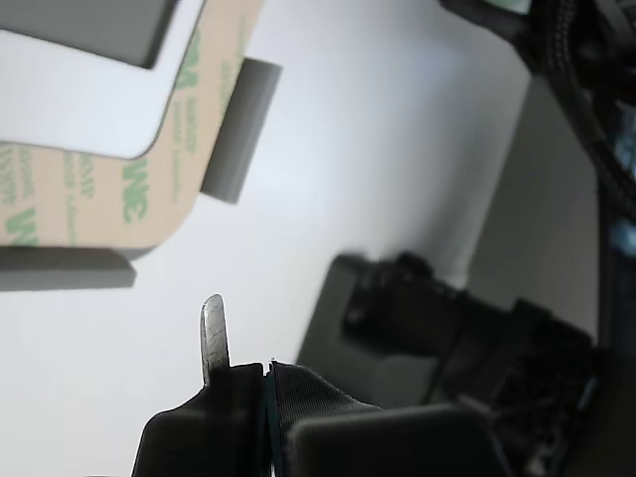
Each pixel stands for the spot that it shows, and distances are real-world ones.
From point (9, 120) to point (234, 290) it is 26 centimeters.
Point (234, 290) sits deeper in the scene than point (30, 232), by 23 centimeters.
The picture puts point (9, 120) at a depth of 17 centimeters.
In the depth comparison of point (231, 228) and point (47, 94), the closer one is point (47, 94).
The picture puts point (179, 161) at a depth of 24 centimeters.
